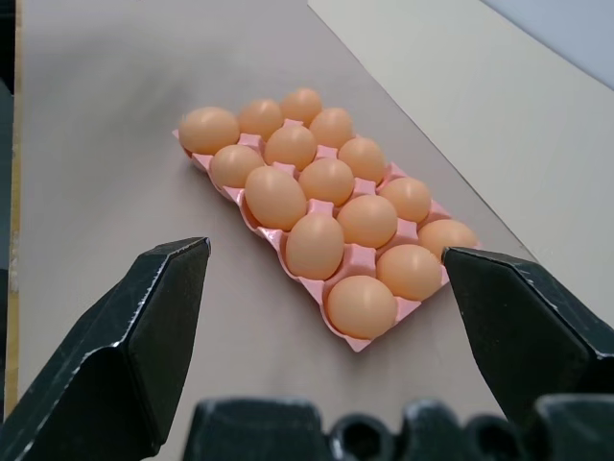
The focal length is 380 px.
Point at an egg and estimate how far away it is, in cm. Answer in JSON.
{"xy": [361, 306], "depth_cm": 22.4}
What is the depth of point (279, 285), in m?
0.27
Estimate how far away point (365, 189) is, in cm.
29.6
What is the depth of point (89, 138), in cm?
34.2
